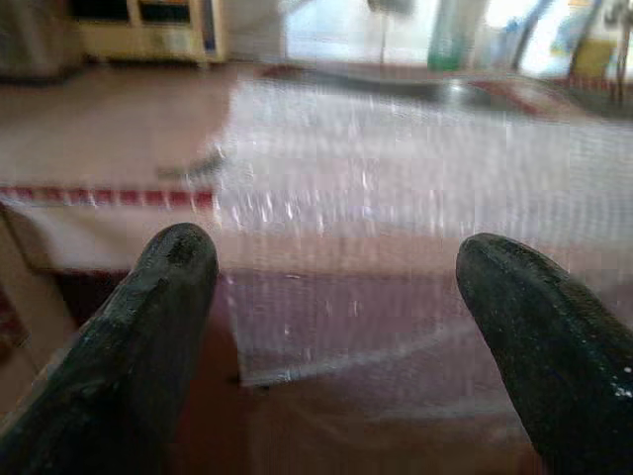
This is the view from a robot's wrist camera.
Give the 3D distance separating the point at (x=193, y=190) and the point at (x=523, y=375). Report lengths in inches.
Estimated: 11.6in.

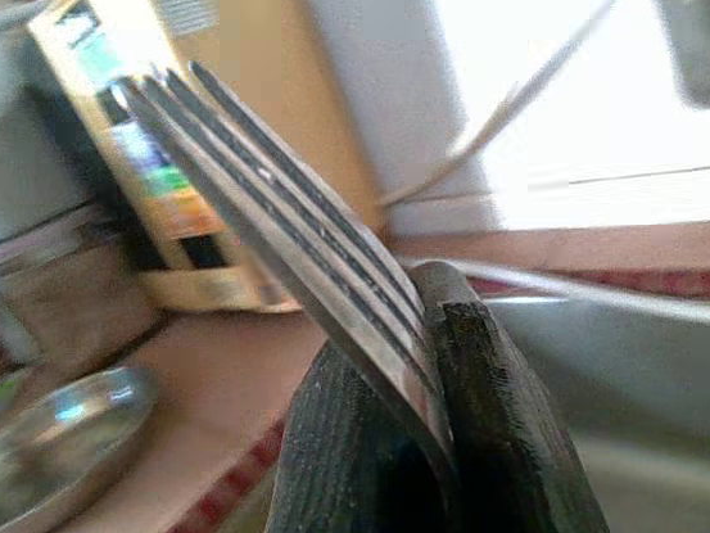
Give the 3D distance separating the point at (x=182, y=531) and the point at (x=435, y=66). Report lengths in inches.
Estimated: 14.3in.

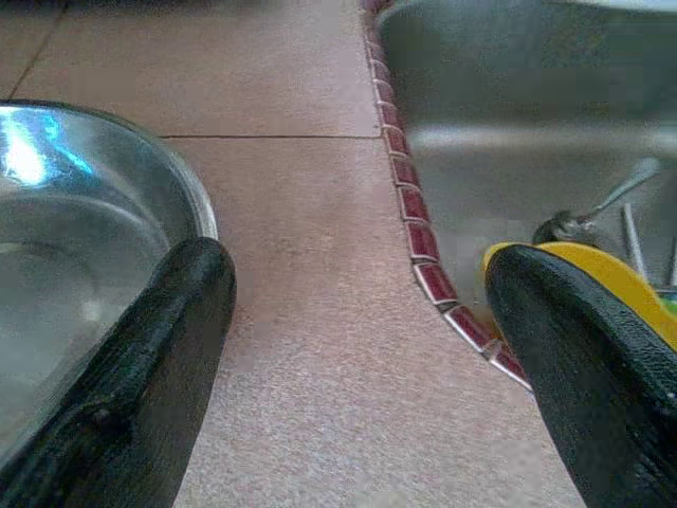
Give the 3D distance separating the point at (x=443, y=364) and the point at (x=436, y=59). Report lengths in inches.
Estimated: 11.4in.

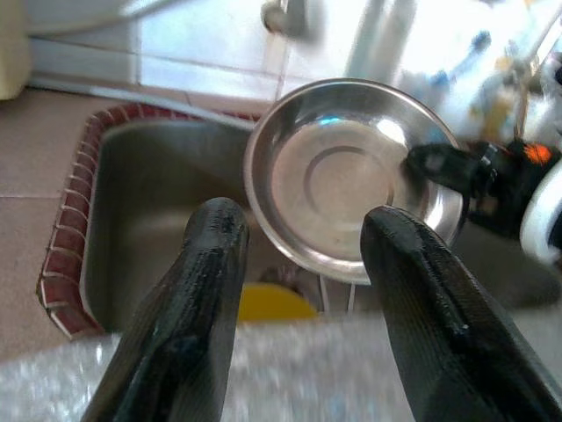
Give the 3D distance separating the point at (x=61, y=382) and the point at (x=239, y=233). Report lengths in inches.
Estimated: 3.0in.

